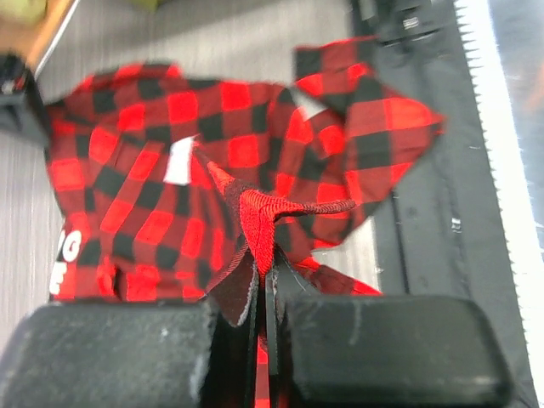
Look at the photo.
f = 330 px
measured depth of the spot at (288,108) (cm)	39.1
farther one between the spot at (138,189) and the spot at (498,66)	spot at (138,189)
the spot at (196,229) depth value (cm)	42.5
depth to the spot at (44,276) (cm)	48.8
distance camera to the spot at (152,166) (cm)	46.1
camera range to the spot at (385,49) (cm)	40.3
